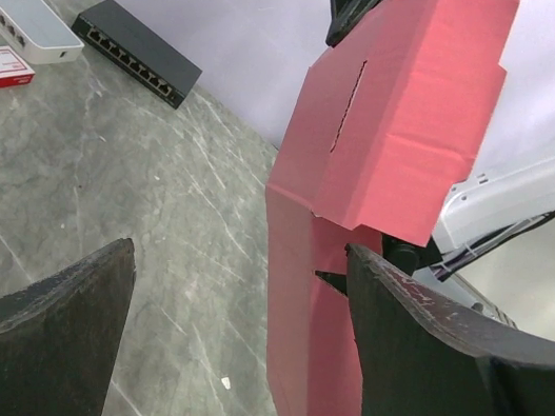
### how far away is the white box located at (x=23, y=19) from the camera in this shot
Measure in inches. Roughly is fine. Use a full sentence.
The white box located at (x=23, y=19) is at a depth of 18 inches.

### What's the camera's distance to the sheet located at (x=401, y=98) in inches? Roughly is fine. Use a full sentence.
The range from the camera to the sheet located at (x=401, y=98) is 5 inches.

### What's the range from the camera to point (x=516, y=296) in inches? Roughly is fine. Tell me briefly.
The distance from the camera to point (x=516, y=296) is 42 inches.

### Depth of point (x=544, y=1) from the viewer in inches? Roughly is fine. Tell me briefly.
The depth of point (x=544, y=1) is 25 inches.

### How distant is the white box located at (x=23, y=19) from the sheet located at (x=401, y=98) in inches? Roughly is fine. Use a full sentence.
The distance of the sheet located at (x=401, y=98) from the white box located at (x=23, y=19) is about 18 inches.

